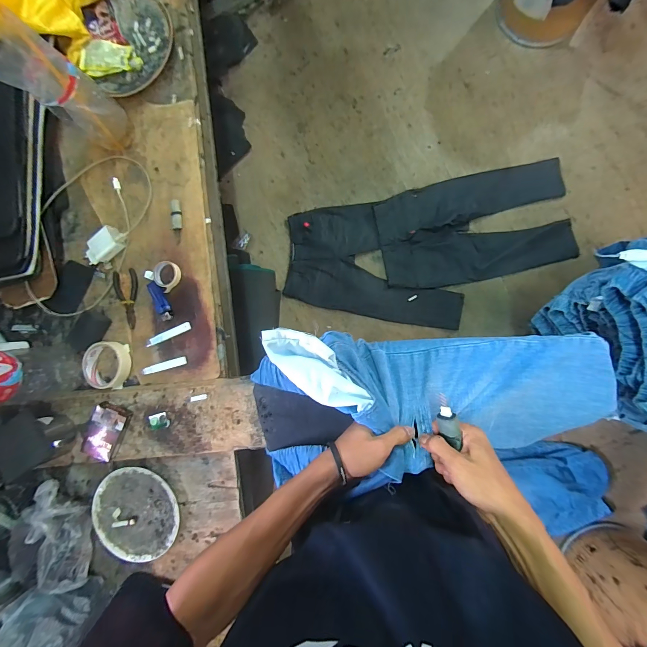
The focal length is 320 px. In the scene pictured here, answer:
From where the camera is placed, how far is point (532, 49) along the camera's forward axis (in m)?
1.252

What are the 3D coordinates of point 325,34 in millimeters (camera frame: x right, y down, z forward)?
(8, -1266, 1385)

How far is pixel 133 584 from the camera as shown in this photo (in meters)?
0.309

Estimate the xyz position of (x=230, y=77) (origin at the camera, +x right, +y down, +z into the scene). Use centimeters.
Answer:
(-40.9, -108.5, 139.2)

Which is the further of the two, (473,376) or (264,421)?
(264,421)

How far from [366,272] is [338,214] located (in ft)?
0.910

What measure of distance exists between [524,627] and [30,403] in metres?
0.843

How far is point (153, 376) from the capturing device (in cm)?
60.9

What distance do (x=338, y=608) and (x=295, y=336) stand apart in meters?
0.269

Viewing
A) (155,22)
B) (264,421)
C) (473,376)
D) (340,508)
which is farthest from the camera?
(155,22)

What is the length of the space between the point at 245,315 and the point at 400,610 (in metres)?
1.068

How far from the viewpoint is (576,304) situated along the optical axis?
82.7 cm

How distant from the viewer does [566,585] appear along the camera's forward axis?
11.82 inches

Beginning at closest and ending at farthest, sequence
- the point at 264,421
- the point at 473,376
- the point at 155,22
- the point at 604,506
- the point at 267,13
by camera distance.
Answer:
the point at 473,376 → the point at 264,421 → the point at 155,22 → the point at 604,506 → the point at 267,13

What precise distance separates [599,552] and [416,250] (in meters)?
1.256

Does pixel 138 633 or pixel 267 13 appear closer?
pixel 138 633

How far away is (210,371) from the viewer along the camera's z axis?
1.926 ft

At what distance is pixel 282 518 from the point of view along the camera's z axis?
37.7cm

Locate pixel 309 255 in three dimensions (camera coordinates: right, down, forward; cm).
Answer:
(-6.0, -29.4, 137.1)

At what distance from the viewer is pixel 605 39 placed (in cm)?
120.2

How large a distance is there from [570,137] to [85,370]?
69.05 inches

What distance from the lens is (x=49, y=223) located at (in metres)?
0.607

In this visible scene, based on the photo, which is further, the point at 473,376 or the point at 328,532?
the point at 473,376
